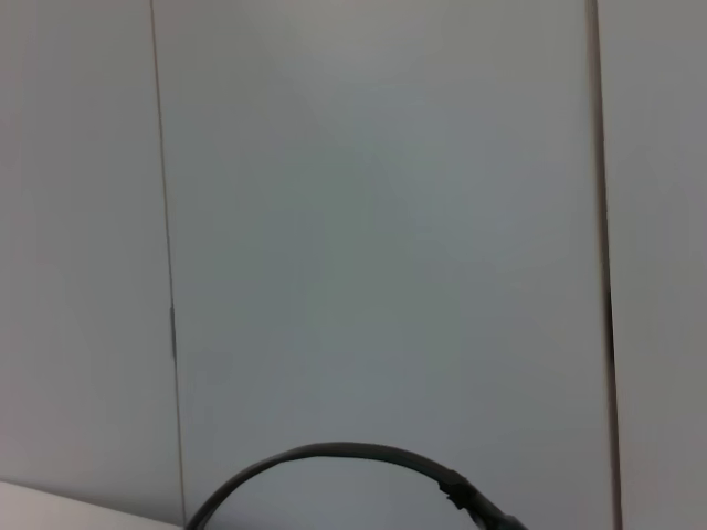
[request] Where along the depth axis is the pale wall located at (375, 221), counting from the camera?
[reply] About 19.2 in
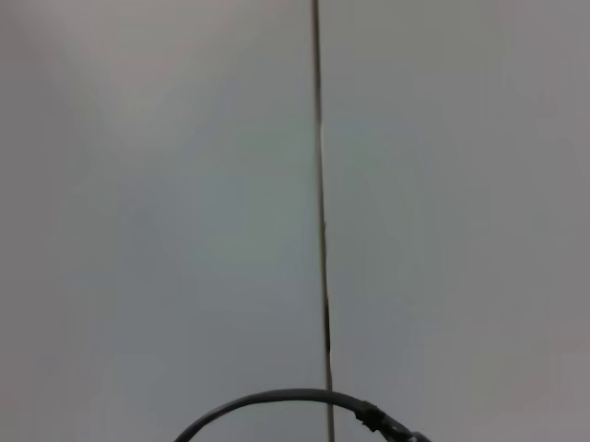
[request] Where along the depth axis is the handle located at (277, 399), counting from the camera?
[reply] About 19.5 in
